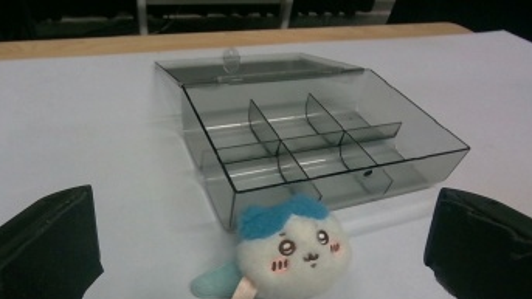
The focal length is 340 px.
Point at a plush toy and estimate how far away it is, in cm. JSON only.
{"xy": [292, 261], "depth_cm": 17.3}
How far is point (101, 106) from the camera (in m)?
0.310
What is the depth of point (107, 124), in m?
0.291
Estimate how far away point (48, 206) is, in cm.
7.3
